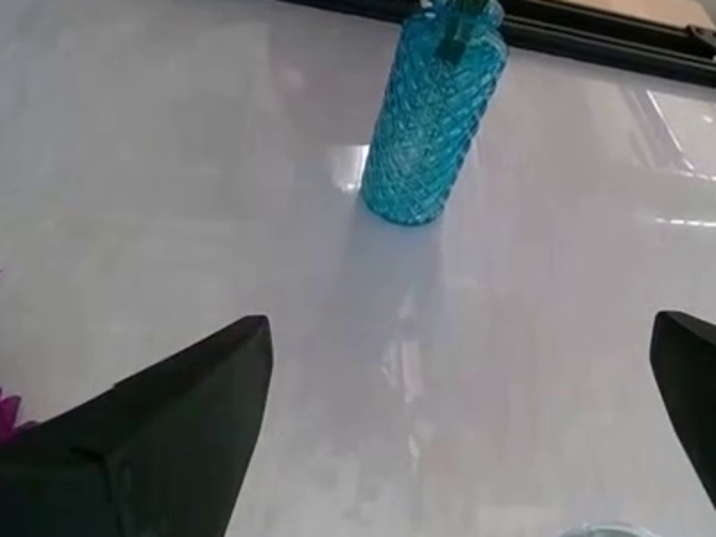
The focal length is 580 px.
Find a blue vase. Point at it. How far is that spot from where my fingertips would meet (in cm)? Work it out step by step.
Where the fingertips would meet: at (455, 349), depth ≈ 10.9 cm
Blue vase: at (450, 56), depth ≈ 28.4 cm
Forward = object depth − fingertip depth = 28.4 − 10.9 = 17.5 cm
Right of the fingertips ≈ 1.5 cm
Down from the fingertips ≈ -11.4 cm
Distance = √(forward² + right² + down²) = √(17.5² + 1.5² + (-11.4)²) = 20.9 cm
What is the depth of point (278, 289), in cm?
30.9
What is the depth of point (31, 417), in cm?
24.1
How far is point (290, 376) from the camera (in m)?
0.279
